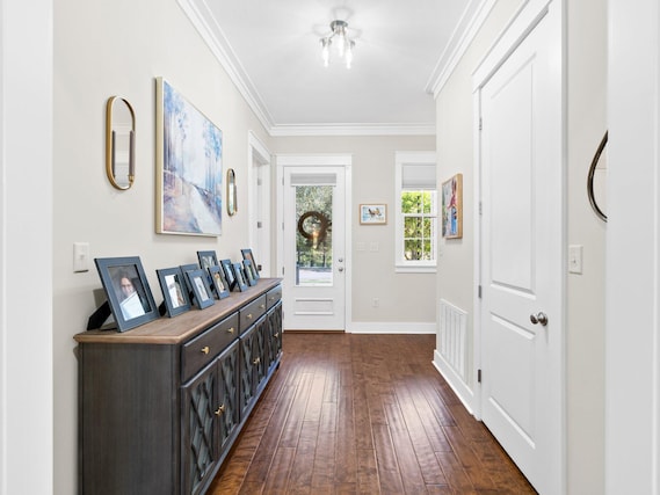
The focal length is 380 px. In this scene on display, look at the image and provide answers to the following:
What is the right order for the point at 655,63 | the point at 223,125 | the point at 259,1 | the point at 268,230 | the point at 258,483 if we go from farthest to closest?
the point at 268,230 → the point at 223,125 → the point at 259,1 → the point at 258,483 → the point at 655,63

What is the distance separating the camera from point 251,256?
3.62 meters

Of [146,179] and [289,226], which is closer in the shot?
[146,179]

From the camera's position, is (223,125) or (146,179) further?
(223,125)

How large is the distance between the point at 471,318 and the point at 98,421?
2.25 metres

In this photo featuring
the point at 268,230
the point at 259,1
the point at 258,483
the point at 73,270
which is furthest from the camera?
the point at 268,230

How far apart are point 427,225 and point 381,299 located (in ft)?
3.87

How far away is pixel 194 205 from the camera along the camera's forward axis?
8.07 ft

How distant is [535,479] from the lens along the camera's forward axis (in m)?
1.75

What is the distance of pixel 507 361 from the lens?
206 cm

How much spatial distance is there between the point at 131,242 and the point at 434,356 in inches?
121

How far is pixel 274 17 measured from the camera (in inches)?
102

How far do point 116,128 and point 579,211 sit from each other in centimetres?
195

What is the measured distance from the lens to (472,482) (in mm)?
1827

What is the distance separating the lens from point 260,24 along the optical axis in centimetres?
268

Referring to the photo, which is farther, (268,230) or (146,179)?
(268,230)

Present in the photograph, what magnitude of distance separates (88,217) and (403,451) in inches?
77.1

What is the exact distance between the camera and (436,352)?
365 centimetres

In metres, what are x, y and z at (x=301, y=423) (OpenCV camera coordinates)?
(-0.19, 1.15, 2.47)

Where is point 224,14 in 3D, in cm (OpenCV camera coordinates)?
(-71, -157, 256)

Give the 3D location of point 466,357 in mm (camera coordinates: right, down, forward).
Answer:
(1017, 817, 2761)

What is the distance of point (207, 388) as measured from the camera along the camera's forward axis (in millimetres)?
1697

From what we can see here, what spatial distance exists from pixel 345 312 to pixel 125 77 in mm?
3836
